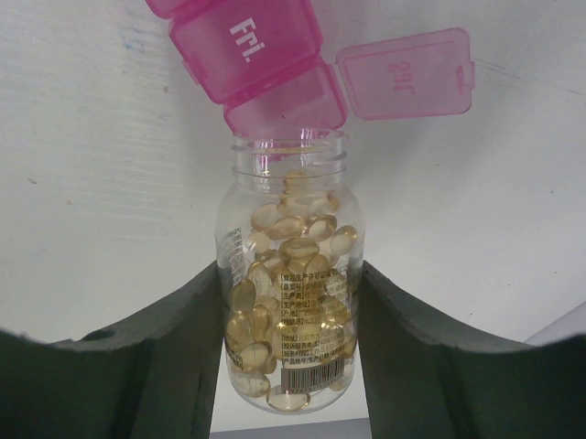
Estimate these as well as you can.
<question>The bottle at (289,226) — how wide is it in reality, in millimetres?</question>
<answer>The bottle at (289,226): about 48 mm.</answer>
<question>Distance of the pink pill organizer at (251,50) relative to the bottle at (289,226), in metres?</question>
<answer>Best guess: 0.053 m.</answer>
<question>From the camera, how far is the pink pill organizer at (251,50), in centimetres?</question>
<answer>About 10.5 cm from the camera.</answer>
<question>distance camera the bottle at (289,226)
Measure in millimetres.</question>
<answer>It's 106 mm away.</answer>
